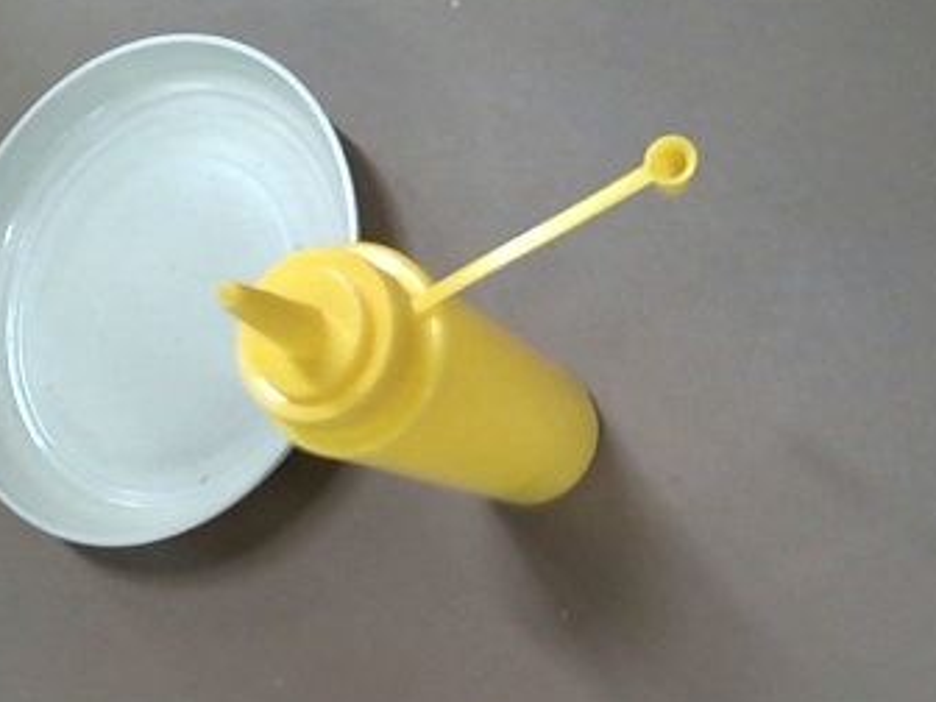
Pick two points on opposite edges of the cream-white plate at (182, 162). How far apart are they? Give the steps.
Physical size ≈ 19.7 cm
Edges: (57, 533), (219, 41)
Size in pixels = √((219 - 57)² + (533 - 41)²) = 518 px
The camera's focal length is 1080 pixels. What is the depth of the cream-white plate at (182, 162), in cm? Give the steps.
Depth = focal length · physical size / size in pixels = 1080 · 19.7 / 518 = 41.1 cm
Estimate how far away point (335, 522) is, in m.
0.384
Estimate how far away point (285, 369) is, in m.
0.222
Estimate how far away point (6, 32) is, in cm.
49.4
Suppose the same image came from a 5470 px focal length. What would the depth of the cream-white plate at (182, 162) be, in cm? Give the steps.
Depth = focal length · physical size / size in pixels = 5470 · 19.7 / 518 = 208.0 cm
